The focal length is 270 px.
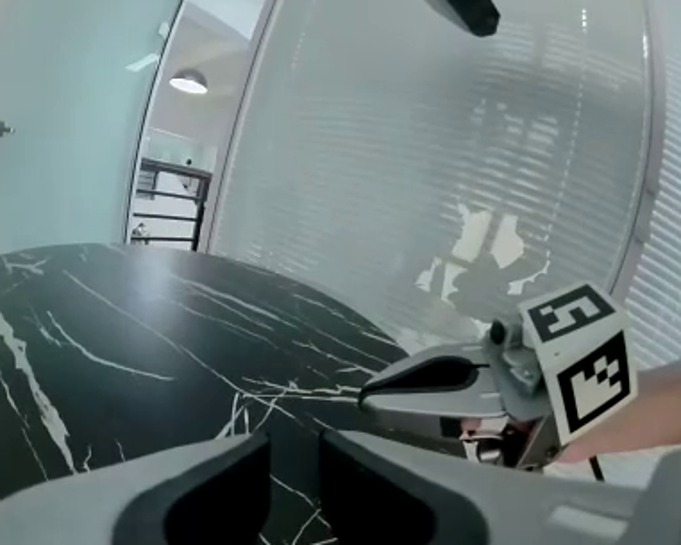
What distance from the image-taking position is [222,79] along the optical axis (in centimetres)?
259.8

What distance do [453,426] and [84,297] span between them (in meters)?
0.463

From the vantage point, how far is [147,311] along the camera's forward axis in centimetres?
31.4

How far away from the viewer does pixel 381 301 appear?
652 millimetres

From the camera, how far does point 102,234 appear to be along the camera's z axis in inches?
50.74

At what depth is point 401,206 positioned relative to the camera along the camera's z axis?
627 mm

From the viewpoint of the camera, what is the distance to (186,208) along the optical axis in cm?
209.7

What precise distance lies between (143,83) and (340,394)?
1926 mm

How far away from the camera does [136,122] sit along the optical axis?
1249 millimetres

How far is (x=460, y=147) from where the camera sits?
1.856 ft

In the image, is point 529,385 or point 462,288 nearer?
point 529,385

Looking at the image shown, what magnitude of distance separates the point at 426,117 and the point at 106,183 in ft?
5.523

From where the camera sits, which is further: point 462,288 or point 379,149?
point 379,149

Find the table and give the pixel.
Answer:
[27, 374]

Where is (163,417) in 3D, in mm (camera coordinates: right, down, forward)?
(-145, 119, 174)

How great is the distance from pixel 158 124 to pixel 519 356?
164.62 inches

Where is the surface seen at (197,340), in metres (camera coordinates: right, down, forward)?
(-0.177, 0.083, 0.298)

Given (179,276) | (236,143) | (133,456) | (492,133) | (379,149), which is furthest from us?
(236,143)
